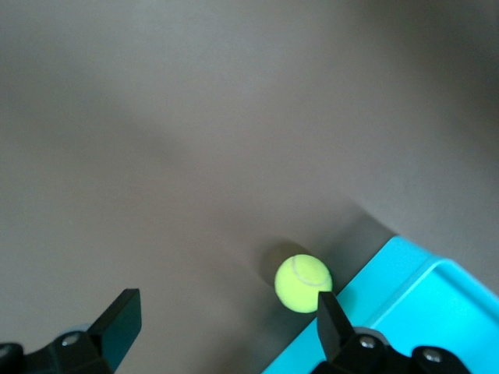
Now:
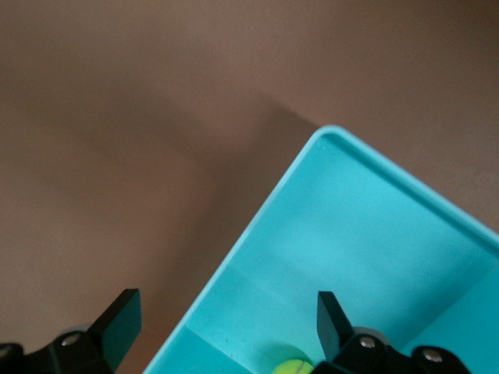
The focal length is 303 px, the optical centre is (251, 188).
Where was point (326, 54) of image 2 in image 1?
[407, 181]
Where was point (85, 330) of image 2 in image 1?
on the gripper
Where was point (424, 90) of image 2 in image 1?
[472, 208]
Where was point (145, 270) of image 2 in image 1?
[238, 348]
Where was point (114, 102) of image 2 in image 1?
[231, 207]
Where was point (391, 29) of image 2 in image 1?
[452, 168]
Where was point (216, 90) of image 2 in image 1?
[322, 202]
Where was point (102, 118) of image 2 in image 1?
[218, 220]
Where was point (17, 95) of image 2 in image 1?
[136, 198]
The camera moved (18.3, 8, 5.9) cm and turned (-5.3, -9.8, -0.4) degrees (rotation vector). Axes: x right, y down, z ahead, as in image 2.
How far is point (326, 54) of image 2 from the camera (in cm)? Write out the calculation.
Same point in image 1: (407, 181)
Lens distortion: small
With the camera's turn undone = (407, 181) rotated by (5.3, 9.8, 0.4) degrees = (481, 152)
Parallax in x = 481 - 326 = 155 px
Pixels from centre = 481 - 251 = 230 px
Depth = (focal length * move right - pixels from centre * move ahead) / parallax = (303 * 18.3 - 230 * 5.9) / 155 = (5544.9 - 1357) / 155 = 4187.9 / 155 = 27.0 cm
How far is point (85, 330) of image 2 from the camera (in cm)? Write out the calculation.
Same point in image 1: it moves with the camera, so can't triangulate
Estimated depth: about 11.3 cm
